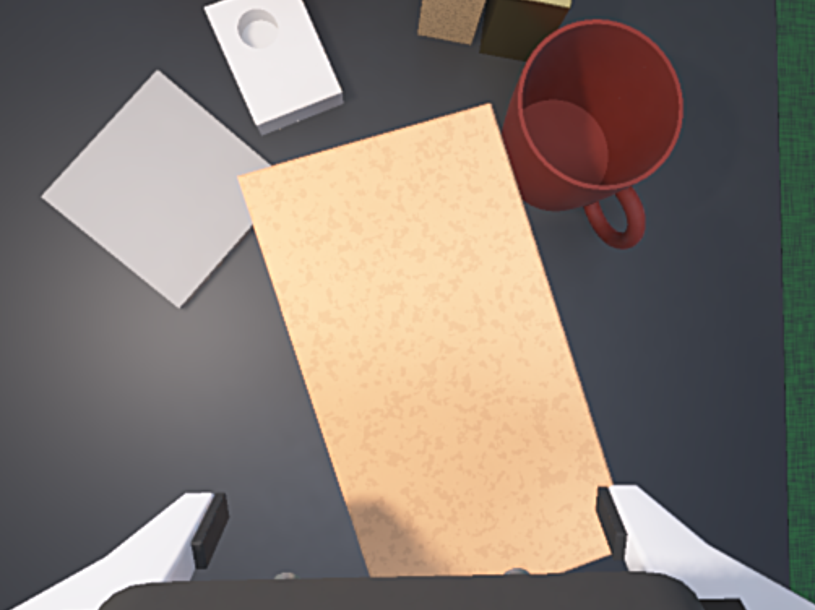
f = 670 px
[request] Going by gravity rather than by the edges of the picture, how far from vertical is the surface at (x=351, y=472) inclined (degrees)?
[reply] ~90°
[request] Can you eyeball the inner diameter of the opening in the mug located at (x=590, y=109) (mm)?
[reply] ~83 mm
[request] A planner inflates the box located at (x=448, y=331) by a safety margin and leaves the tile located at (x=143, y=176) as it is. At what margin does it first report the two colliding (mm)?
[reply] ~41 mm
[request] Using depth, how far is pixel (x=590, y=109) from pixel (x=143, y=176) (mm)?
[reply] ~276 mm
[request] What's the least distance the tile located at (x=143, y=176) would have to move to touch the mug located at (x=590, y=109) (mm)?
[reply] ~129 mm
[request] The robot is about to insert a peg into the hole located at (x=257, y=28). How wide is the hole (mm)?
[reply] ~24 mm
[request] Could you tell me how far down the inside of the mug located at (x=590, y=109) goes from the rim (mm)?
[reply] ~86 mm
